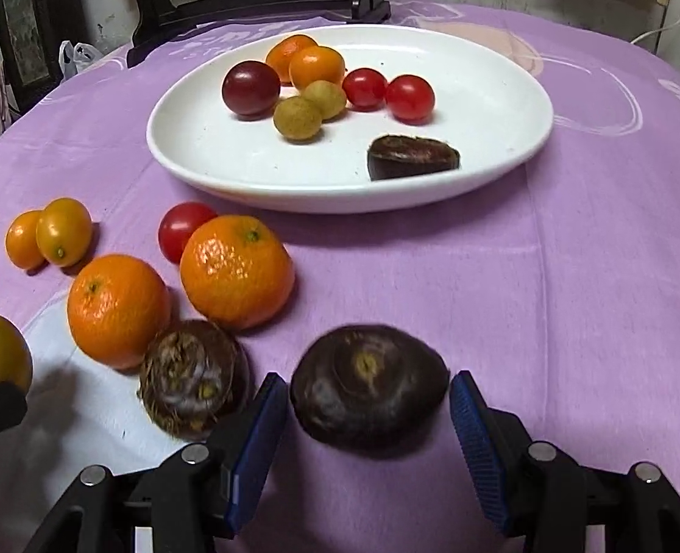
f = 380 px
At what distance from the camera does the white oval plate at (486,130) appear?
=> Its depth is about 202 millimetres.
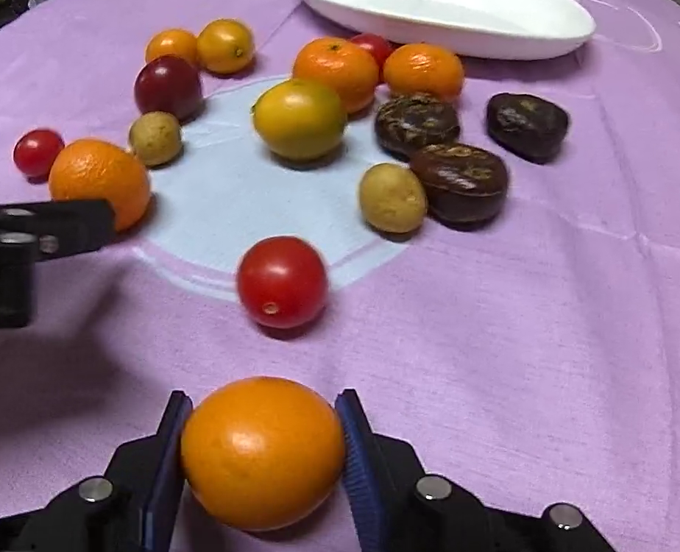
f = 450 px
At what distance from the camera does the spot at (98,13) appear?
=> Its depth is about 369 millimetres.
